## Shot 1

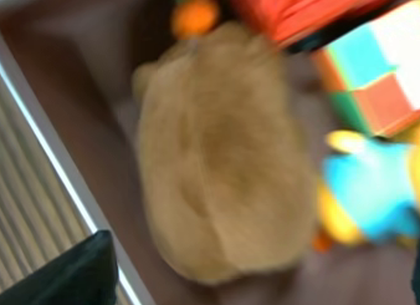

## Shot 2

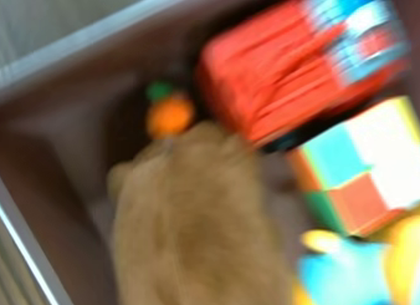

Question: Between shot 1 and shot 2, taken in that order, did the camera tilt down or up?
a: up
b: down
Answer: a

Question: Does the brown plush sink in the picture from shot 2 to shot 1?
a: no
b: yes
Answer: a

